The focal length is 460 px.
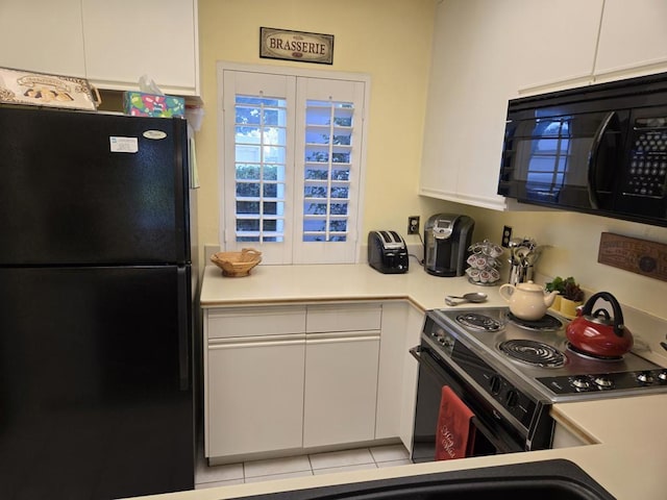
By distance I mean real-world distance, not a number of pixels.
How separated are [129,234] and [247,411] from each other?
998 millimetres

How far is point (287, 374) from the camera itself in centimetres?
216

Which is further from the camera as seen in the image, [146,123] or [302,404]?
[302,404]

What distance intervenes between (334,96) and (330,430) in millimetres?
1775

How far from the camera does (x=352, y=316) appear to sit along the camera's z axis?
2.19m

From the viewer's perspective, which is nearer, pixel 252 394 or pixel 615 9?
pixel 615 9

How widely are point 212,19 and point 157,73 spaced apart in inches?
21.9

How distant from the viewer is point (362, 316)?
7.21 feet

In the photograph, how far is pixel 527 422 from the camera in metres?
1.31

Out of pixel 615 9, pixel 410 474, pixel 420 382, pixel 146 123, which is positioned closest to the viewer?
pixel 410 474

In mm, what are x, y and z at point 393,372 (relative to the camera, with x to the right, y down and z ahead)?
(299, 611, 2287)

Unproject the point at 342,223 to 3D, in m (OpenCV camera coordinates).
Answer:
(0.05, -0.16, 2.71)

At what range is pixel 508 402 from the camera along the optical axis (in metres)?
1.40

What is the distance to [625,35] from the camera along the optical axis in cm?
134

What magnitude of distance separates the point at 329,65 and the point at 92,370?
1.90m

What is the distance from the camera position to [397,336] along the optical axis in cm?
225

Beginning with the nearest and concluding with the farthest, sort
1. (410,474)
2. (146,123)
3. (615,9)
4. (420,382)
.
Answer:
(410,474), (615,9), (146,123), (420,382)

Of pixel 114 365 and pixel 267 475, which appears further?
pixel 267 475

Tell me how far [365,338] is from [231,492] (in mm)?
1447

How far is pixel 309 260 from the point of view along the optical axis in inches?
106

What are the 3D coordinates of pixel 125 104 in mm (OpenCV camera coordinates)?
(-815, -570, 1798)

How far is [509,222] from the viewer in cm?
244

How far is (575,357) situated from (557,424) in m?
0.36
